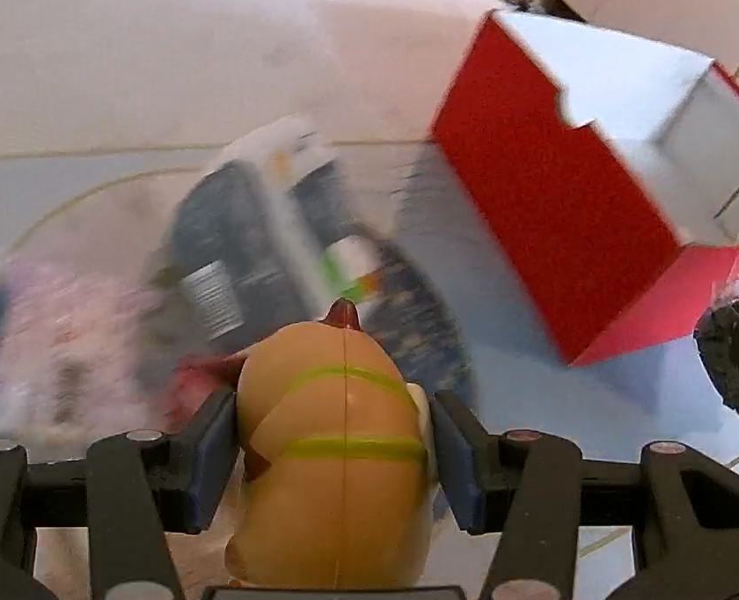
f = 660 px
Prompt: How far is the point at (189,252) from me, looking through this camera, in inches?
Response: ~11.5 in

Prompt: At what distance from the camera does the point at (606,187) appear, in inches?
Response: ~13.2 in

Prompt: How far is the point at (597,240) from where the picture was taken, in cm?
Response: ~34.7 cm

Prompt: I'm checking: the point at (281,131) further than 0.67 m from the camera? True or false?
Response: false

